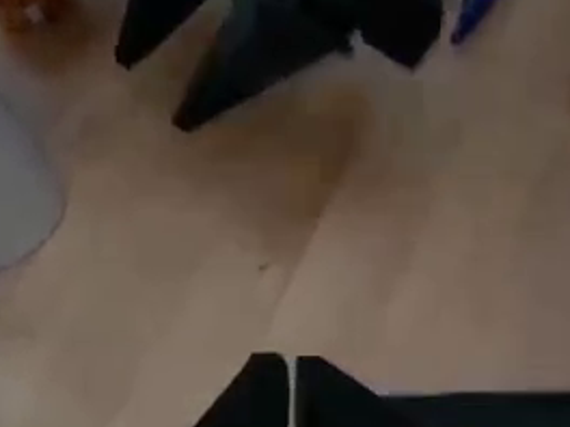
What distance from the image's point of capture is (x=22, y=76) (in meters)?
0.436

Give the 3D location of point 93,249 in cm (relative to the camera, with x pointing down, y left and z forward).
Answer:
(1.7, 9.4, 33.5)

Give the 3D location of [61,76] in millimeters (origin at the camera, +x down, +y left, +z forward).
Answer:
(-84, 137, 424)

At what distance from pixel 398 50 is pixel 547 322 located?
11.2cm

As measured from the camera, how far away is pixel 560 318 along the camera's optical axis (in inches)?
10.19

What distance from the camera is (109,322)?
30.7 cm

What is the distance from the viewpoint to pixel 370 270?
29.0 cm

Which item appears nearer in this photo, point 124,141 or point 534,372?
point 534,372

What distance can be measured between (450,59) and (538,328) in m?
0.146

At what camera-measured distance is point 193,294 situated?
305mm

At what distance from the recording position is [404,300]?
0.278 m

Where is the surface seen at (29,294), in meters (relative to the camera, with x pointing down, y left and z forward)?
(0.039, 0.125, 0.329)

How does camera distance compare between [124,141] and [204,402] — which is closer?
[204,402]

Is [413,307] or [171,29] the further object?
[171,29]

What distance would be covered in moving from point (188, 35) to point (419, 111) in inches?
6.07

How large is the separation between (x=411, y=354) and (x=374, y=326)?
0.018 meters

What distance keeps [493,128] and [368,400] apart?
24.9 centimetres

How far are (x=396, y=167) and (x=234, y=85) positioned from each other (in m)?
0.081

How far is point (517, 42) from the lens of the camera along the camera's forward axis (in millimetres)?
343

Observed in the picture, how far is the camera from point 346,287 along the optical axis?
288mm

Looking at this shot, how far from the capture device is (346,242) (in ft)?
0.988
